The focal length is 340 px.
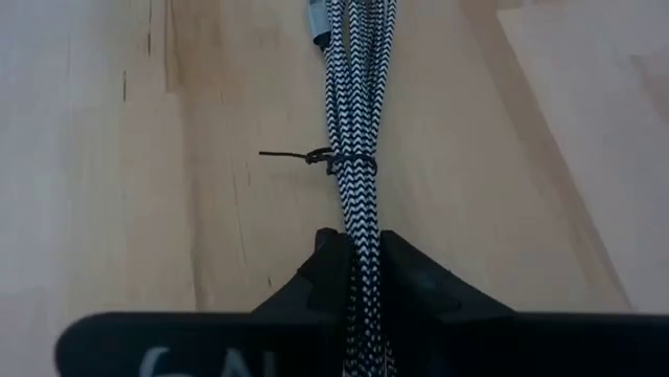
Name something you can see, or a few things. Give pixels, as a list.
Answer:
- grey braided cable (358, 190)

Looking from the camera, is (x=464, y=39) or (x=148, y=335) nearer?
(x=148, y=335)

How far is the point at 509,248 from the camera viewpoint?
116 millimetres

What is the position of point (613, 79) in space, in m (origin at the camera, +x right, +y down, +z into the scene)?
(0.115, -0.047, 0.139)

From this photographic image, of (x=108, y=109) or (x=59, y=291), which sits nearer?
(x=59, y=291)

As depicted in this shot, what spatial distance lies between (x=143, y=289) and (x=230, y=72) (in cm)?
8.6

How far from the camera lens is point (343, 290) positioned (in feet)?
0.228

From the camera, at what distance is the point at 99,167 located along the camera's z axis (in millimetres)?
122

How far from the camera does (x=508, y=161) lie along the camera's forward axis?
126 millimetres

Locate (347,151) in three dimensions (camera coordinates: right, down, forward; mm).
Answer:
(4, -14, 114)

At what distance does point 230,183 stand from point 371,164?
51 millimetres

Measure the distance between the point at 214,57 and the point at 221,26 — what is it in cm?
1.6

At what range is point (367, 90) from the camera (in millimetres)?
123

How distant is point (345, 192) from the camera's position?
0.110m

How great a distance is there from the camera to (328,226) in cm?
11.6

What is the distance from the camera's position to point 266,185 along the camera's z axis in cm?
12.1

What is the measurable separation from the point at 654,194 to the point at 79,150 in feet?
0.698
